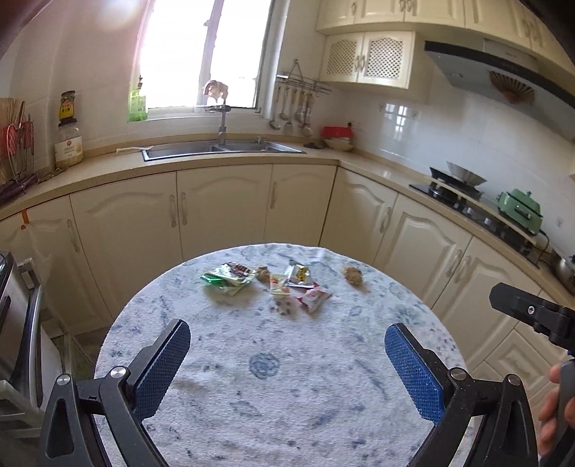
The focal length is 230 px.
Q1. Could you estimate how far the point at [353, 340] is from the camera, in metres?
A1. 0.322 metres

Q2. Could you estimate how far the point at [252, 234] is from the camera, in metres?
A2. 1.193 metres

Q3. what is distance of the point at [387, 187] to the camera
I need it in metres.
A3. 1.082 metres

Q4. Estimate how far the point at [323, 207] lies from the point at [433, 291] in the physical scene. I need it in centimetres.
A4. 78.2 centimetres

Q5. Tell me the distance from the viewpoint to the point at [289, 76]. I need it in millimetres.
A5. 1422 millimetres

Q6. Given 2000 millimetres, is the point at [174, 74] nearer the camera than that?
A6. Yes

